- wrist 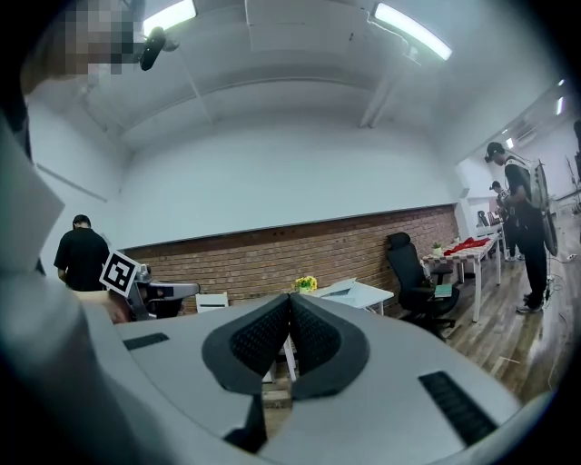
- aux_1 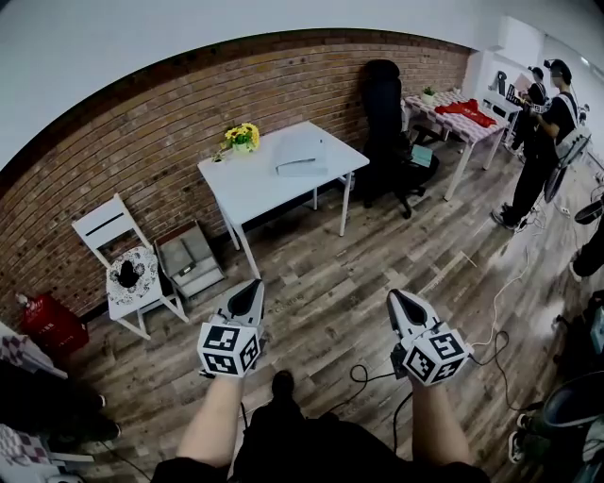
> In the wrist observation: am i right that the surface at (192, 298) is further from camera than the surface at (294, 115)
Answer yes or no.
No.
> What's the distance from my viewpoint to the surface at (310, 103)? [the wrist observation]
Around 1.57 m.
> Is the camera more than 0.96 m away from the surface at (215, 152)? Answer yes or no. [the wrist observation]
Yes.
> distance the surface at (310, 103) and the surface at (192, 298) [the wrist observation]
Around 2.90 m.
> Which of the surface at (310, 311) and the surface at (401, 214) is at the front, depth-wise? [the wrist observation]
The surface at (310, 311).
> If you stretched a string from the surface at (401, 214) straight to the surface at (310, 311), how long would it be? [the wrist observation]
Around 2.02 m.
